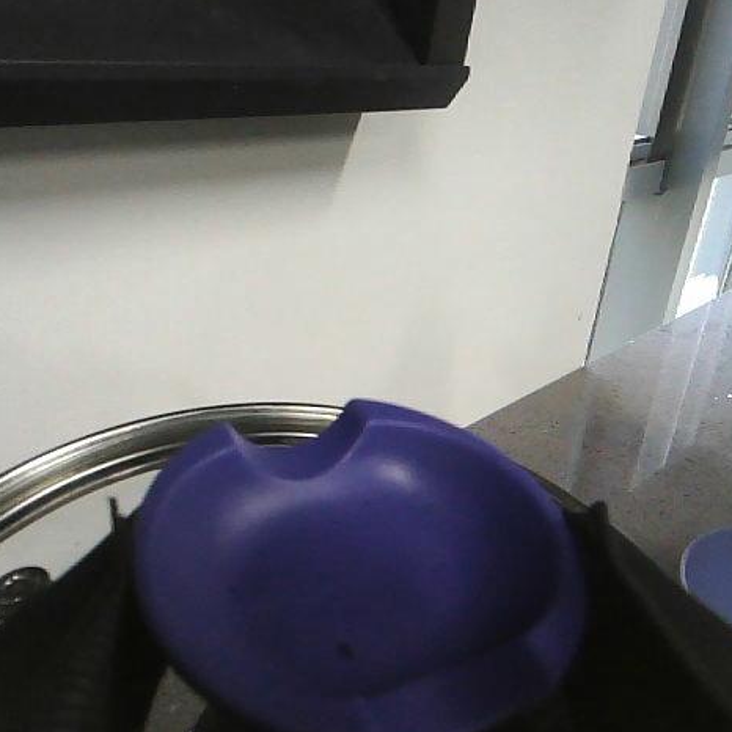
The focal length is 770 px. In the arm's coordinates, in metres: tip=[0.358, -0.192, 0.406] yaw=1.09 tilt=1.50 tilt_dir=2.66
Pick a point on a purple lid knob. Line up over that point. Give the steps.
Purple lid knob: pixel (354, 577)
Spot straight below the gripper: (369, 559)
Gap right in the image ≈ -0.003 m
Gap up in the image ≈ -0.012 m
Image right, in the arm's axes = (cos(yaw), sin(yaw)) = (cos(1.09), sin(1.09)) = (0.462, 0.887)
Image up, in the arm's axes = (-sin(yaw), cos(yaw)) = (-0.887, 0.462)
Move = gap right × image right + gap up × image up = -0.003 × (0.462, 0.887) + (-0.012) × (-0.887, 0.462) = (0.009, -0.008) m
New position = tip + move = (0.358, -0.192) + (0.009, -0.008) = (0.367, -0.200) m
Length of the move = √(0.009² + (-0.008)²) = 0.012 m
Lined up before moving (within 0.02 m)? 0.012 < 0.02, so yes
